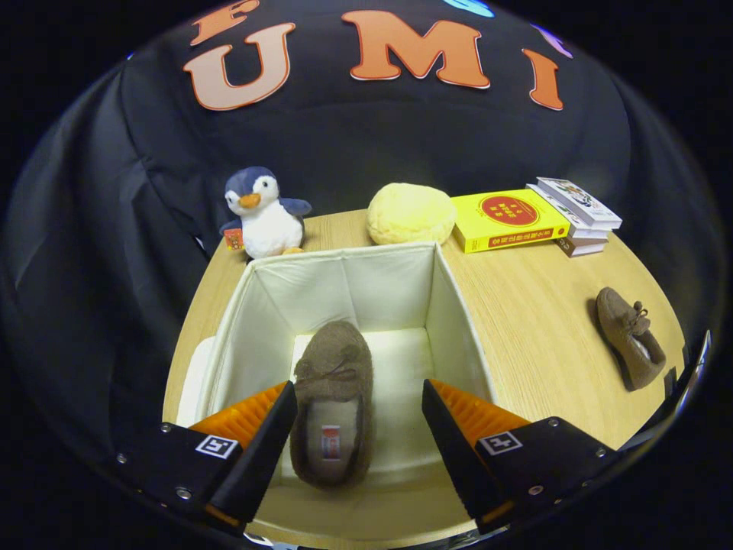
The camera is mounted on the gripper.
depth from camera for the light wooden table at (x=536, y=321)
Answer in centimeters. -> ~33.2cm
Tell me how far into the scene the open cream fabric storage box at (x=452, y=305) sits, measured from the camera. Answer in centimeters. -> ~20.1cm
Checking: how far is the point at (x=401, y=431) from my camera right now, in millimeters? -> ~232mm
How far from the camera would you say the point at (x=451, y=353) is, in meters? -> ~0.213m
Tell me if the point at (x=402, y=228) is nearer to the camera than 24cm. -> no
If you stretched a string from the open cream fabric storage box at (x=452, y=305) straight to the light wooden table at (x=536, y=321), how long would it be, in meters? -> ~0.248m
